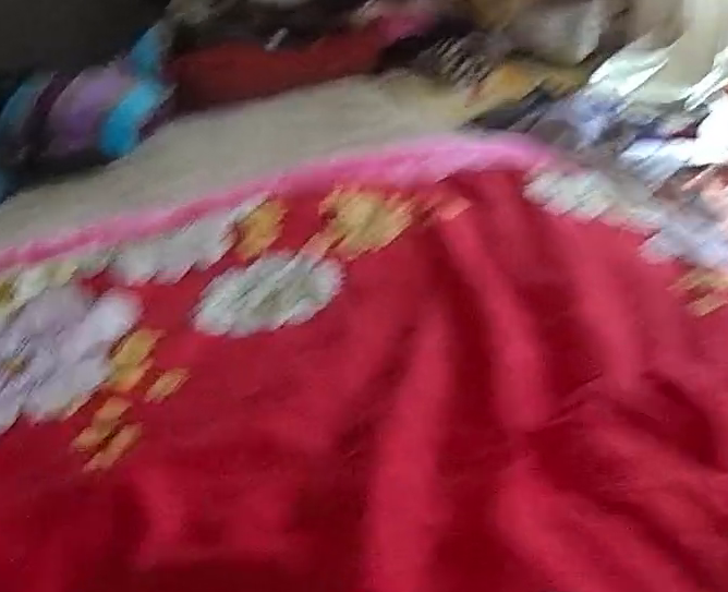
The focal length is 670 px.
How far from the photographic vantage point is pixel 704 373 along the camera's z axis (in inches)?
13.29

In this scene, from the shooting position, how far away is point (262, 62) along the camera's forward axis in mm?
1439

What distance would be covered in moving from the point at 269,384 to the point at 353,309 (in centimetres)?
9.8

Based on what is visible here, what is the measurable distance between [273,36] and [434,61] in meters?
0.389

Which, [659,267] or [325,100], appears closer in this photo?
[659,267]

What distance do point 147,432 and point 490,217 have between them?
0.352 meters

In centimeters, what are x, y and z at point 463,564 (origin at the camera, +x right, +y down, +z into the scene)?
(4.0, 9.9, 23.6)

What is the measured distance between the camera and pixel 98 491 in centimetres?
29.4

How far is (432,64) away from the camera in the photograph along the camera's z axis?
1.580 m

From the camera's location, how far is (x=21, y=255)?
61.4cm

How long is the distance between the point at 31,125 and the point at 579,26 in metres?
1.295

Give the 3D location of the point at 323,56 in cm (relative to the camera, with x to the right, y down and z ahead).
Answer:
(-8.1, -57.9, 153.7)

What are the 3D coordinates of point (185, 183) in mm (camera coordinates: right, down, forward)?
(-248, -165, 925)

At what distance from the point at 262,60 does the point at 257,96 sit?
9.1 centimetres

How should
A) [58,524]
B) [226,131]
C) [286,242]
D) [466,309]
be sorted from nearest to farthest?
1. [58,524]
2. [466,309]
3. [286,242]
4. [226,131]

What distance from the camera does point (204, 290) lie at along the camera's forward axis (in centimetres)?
49.2

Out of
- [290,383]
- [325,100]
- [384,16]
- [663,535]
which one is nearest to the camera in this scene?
[663,535]

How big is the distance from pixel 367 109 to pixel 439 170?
1.761 feet

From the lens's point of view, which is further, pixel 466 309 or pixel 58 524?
pixel 466 309

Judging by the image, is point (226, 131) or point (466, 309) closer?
point (466, 309)

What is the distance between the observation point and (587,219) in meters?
0.542

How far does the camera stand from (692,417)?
31.0 cm

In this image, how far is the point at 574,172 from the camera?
0.676 meters
